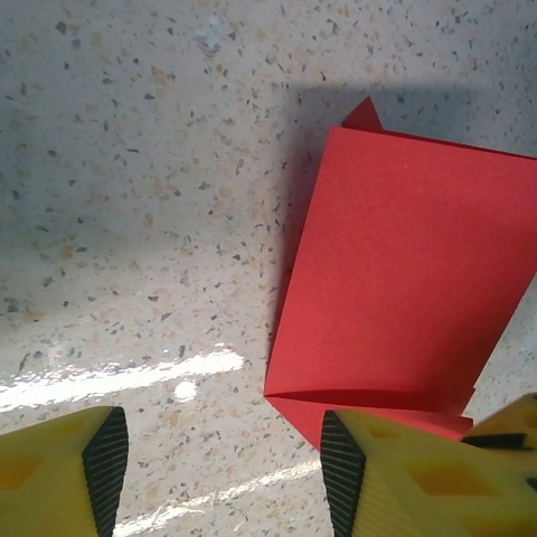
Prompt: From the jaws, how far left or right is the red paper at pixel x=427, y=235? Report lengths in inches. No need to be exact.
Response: Right 3 in.

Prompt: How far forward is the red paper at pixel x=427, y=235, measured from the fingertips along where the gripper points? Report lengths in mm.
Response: 68 mm.

